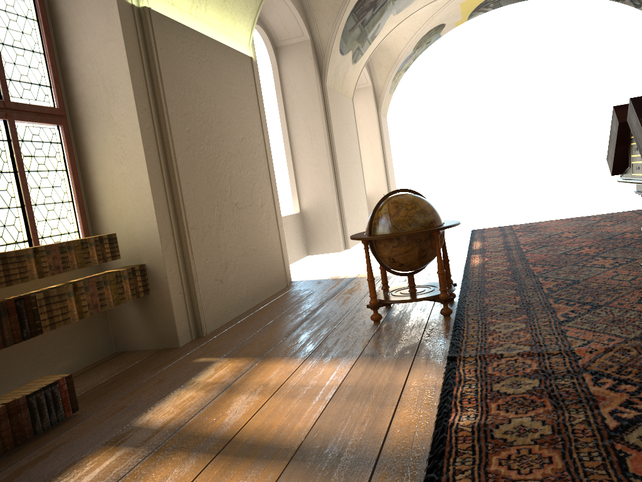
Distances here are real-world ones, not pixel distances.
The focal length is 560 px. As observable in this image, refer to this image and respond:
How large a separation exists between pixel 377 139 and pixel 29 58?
53.2 ft

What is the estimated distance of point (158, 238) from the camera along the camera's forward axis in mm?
6405

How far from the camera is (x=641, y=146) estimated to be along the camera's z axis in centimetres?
502

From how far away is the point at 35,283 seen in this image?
226 inches

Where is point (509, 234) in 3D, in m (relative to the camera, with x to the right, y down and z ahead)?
(4.14, -0.39, 12.20)

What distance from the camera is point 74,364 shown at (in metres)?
6.14

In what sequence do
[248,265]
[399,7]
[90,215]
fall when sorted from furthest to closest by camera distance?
[399,7] → [248,265] → [90,215]

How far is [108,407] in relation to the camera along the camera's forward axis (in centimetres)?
477

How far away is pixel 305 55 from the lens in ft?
44.5

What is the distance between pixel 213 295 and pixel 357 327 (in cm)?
211

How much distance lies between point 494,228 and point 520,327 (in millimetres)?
9175

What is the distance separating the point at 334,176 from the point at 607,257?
24.6 feet

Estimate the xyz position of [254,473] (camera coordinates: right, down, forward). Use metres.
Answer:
(-0.38, 1.28, 3.21)

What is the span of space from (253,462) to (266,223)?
6176mm

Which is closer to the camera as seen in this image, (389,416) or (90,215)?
(389,416)

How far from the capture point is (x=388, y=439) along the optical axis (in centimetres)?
337

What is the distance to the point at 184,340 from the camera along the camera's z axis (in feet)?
21.8

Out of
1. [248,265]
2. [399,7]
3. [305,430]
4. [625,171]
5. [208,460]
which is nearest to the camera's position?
[208,460]

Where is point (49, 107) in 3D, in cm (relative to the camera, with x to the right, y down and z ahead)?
(-299, -159, 612)

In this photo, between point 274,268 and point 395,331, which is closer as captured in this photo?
point 395,331

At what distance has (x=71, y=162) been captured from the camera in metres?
6.34

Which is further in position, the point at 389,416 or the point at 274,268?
the point at 274,268

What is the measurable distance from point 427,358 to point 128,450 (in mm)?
2464
